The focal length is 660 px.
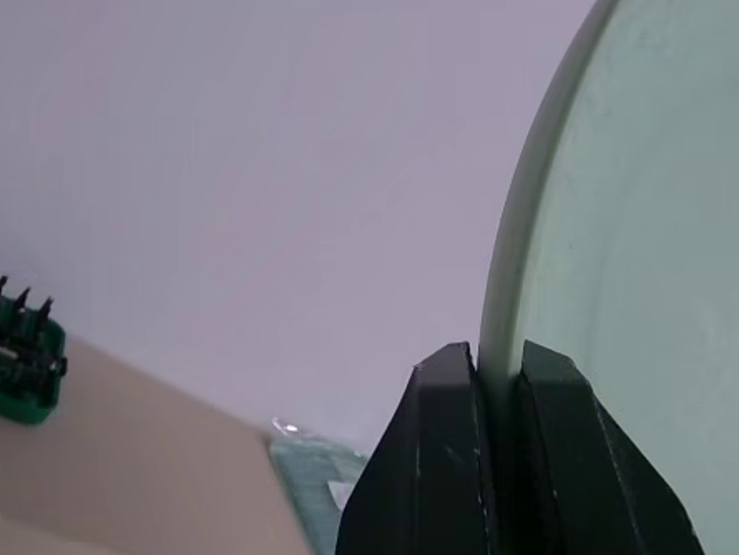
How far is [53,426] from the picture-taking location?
1.398 feet

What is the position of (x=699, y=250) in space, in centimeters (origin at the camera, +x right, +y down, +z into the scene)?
(6.6, -0.5, 12.6)

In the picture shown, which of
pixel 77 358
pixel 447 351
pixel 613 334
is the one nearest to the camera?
pixel 447 351

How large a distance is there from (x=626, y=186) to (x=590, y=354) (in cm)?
3.0

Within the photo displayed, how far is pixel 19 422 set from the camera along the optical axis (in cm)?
40.8

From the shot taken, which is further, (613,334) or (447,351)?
(613,334)

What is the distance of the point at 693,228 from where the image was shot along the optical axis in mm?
125

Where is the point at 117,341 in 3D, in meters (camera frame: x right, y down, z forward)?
(-0.198, 0.051, 0.534)

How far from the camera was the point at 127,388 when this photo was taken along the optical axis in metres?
0.519

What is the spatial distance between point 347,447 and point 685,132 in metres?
0.574

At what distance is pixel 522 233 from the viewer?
0.078 m

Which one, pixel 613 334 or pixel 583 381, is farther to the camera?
pixel 613 334

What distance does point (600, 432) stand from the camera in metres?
0.069

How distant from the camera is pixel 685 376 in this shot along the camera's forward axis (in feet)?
0.416

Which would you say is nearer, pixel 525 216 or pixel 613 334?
pixel 525 216

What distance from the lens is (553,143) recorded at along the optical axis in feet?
0.257

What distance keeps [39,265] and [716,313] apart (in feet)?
1.556

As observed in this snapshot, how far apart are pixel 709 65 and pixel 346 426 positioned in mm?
561

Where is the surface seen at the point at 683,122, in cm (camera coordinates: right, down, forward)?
(5.9, -2.9, 12.0)

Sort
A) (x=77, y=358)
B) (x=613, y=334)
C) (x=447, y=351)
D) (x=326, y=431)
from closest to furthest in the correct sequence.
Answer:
1. (x=447, y=351)
2. (x=613, y=334)
3. (x=77, y=358)
4. (x=326, y=431)

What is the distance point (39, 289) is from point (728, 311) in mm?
482

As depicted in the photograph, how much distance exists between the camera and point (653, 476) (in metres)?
0.065
